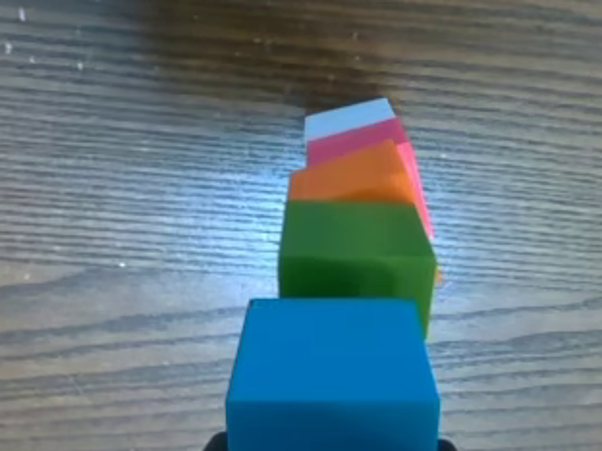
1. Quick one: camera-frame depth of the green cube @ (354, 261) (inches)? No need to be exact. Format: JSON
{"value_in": 4}
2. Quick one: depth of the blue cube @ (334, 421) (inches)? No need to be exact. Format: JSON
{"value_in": 3}
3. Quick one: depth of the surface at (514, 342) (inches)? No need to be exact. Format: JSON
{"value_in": 9}
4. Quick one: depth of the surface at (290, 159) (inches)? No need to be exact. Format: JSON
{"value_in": 8}
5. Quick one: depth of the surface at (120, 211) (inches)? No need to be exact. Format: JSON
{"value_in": 8}
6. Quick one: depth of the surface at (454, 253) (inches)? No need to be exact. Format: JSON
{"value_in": 8}
